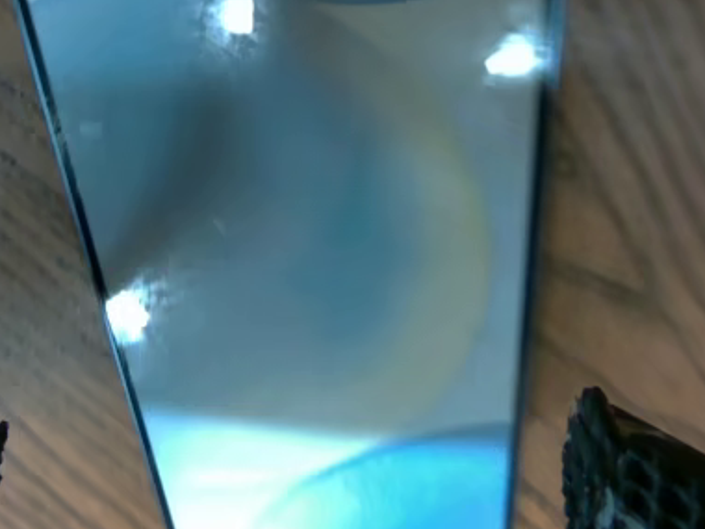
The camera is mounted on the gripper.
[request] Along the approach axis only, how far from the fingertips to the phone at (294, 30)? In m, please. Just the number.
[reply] 0.018
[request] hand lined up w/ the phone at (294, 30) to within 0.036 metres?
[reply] no
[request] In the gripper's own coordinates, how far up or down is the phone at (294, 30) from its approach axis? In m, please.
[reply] up 0.058
